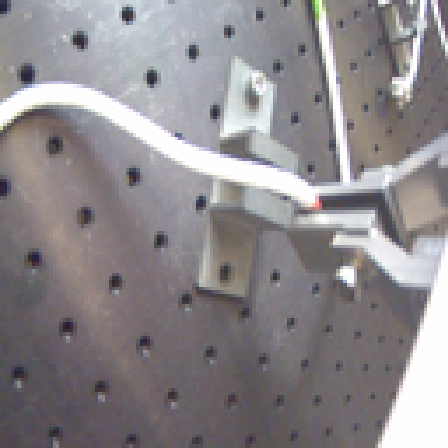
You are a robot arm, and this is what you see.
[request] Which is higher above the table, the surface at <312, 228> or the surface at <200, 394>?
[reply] It's the surface at <312, 228>.
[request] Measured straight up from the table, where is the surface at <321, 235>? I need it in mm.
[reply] It's 65 millimetres up.
